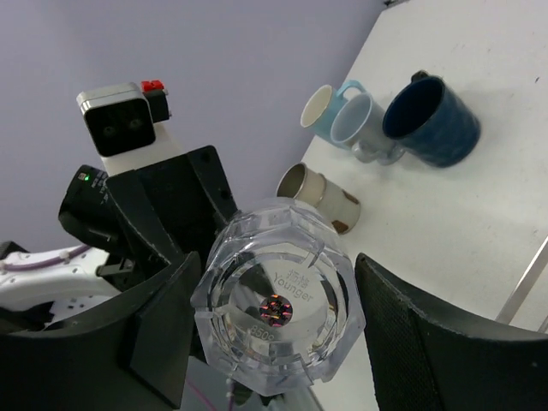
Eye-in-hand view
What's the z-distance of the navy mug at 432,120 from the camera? The depth is 37.3 cm.
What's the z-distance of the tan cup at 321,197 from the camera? The depth is 50.1 cm.
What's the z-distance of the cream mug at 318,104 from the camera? The depth is 58.9 cm.
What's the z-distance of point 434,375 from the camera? The depth is 6.7 cm.
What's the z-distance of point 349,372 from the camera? The depth is 42.9 cm.
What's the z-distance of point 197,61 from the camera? The depth is 70.8 cm.
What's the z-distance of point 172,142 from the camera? 25.0 cm from the camera.
